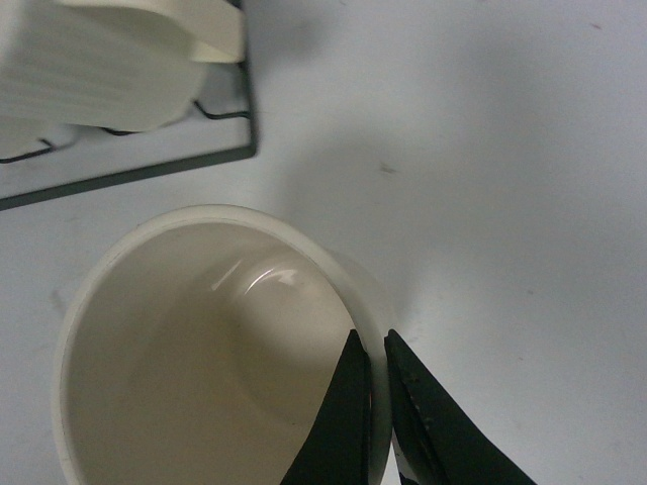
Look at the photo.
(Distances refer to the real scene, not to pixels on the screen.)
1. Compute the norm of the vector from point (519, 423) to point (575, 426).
0.026 meters
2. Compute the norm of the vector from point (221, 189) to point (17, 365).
0.173 meters
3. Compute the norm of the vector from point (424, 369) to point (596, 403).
0.170 meters
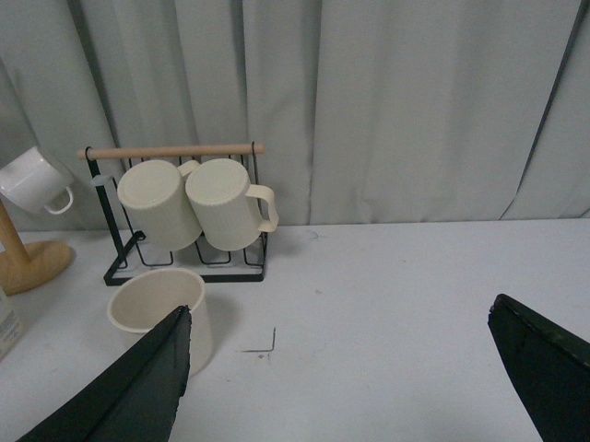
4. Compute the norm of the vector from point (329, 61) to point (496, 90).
0.237 meters
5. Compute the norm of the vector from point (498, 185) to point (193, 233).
0.484 meters
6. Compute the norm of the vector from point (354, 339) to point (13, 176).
0.480 meters
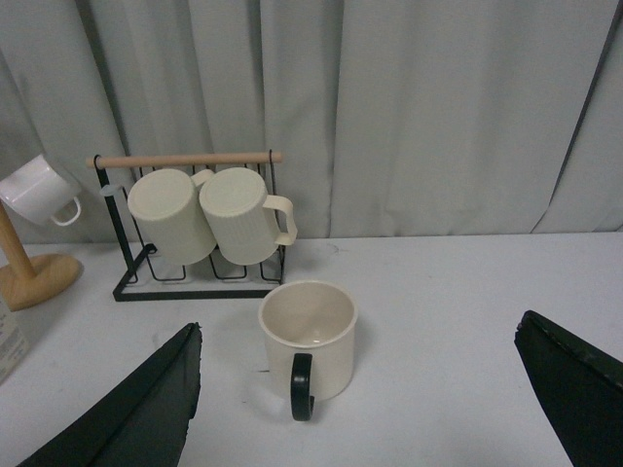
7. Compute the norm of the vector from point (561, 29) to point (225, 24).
0.394 meters
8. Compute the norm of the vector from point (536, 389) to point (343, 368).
0.296 meters
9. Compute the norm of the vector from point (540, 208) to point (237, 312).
0.490 meters
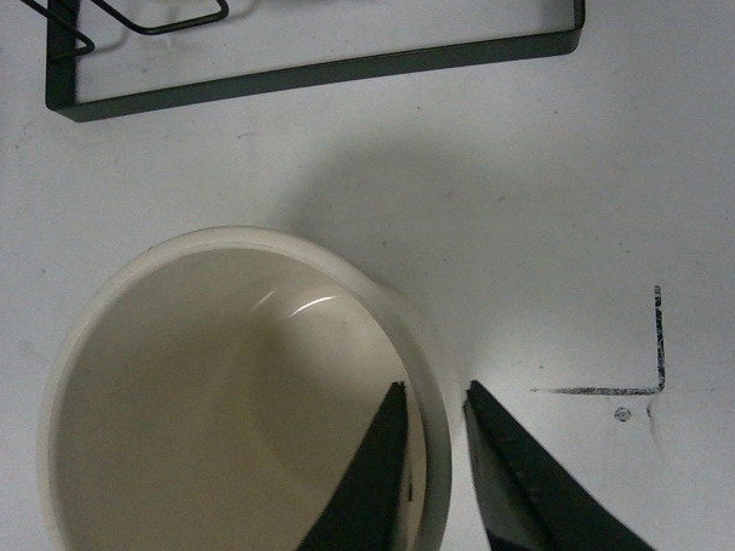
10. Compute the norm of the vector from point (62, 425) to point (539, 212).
0.158 meters
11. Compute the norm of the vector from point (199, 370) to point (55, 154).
0.151 meters
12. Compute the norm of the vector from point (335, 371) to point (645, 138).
0.138 meters
